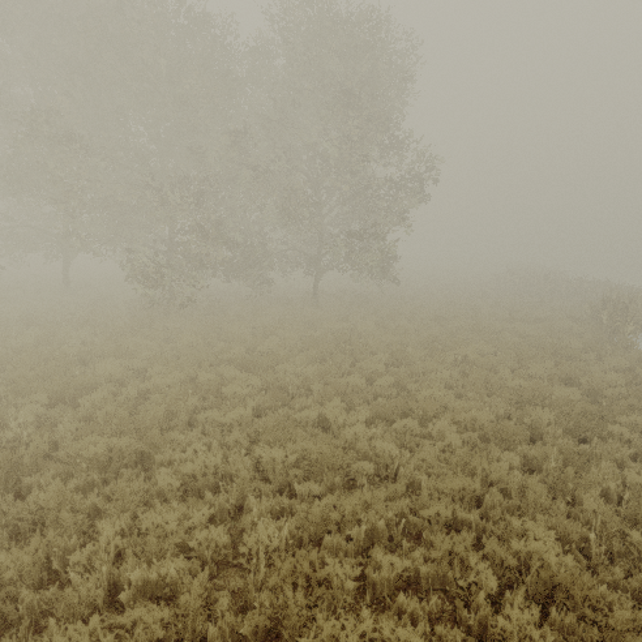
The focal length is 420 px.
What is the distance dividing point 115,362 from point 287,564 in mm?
8369

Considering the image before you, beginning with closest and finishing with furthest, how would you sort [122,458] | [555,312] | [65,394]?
1. [122,458]
2. [65,394]
3. [555,312]

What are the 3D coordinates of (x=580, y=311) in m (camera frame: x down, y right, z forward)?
(-0.52, 14.78, 23.14)

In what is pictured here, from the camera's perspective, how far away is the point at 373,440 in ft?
23.2

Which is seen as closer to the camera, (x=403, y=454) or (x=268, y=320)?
(x=403, y=454)

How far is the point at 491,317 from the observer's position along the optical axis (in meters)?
20.2

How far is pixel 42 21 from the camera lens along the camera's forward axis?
18835 millimetres

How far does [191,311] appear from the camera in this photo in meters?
19.0

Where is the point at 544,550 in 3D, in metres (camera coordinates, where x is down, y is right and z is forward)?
(2.52, 2.47, 4.41)

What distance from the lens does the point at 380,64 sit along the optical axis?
1723 cm

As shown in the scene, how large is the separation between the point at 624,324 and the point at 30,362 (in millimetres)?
19666

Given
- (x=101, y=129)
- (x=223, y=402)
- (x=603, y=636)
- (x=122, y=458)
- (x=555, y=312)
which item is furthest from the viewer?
(x=555, y=312)

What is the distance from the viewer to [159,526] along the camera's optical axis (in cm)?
501

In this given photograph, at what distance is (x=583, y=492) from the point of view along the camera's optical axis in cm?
602

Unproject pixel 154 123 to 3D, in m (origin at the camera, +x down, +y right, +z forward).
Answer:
(-8.69, -7.30, 19.08)

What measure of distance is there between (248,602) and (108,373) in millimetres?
7610

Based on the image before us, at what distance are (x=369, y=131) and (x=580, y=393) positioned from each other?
13.9m

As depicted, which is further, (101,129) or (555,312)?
(555,312)

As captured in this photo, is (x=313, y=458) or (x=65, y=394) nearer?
(x=313, y=458)

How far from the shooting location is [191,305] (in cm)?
1919

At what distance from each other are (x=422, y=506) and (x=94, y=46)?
63.2ft

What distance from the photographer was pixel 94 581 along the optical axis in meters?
4.24
